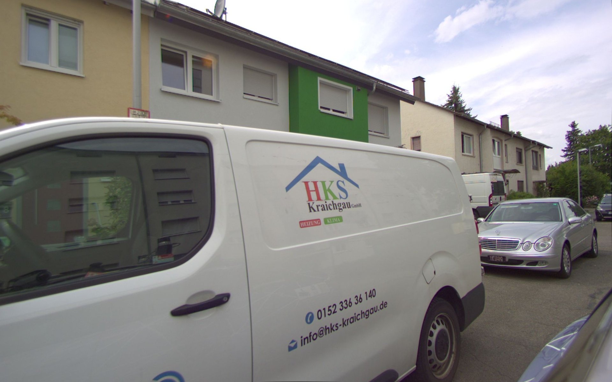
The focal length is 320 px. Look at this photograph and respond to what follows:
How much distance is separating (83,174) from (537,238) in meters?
6.82

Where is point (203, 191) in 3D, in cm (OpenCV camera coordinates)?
(-44, 2, 141)

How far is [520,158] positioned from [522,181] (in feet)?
6.67

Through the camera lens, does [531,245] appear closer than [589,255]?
Yes

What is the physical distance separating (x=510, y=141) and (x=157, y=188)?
98.4 ft

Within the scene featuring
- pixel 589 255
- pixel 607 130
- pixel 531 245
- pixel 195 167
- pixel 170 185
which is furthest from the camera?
pixel 607 130

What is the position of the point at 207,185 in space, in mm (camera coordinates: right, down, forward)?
(-425, -10, 1427)

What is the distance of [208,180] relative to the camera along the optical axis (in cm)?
144

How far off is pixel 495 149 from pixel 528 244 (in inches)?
718

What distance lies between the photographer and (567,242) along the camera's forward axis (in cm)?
573

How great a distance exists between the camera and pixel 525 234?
5.84 metres

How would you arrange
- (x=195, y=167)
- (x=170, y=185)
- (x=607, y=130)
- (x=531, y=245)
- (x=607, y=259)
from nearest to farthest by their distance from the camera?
(x=170, y=185), (x=195, y=167), (x=531, y=245), (x=607, y=259), (x=607, y=130)

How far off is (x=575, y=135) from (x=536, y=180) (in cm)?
3398

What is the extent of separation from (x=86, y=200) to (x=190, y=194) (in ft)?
1.22

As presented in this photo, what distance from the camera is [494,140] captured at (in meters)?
21.4

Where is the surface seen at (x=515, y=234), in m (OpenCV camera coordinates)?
(3.95, 0.83, 5.84)

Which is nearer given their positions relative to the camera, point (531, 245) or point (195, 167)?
point (195, 167)

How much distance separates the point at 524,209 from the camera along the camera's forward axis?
28.9ft

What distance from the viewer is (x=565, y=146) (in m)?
52.6

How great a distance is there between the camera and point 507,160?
902 inches

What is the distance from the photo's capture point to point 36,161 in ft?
3.52

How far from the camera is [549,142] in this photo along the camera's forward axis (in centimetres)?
2957

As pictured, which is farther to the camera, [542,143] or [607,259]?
[542,143]
